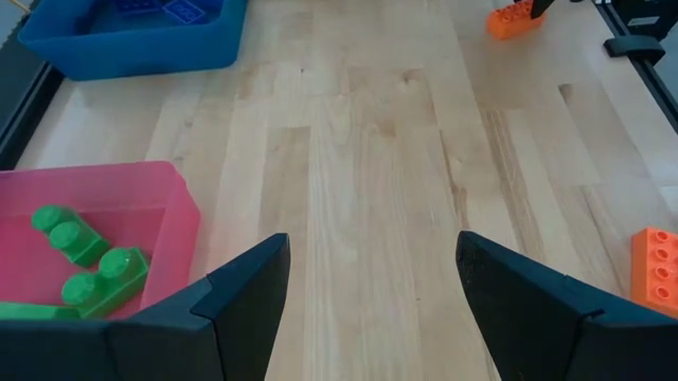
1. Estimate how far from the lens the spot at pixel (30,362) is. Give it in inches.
1.4
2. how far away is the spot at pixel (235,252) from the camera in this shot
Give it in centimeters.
32.2
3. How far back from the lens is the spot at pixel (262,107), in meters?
0.412
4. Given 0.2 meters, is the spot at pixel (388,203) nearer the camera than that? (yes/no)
no
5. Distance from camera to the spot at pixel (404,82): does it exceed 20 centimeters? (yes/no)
yes
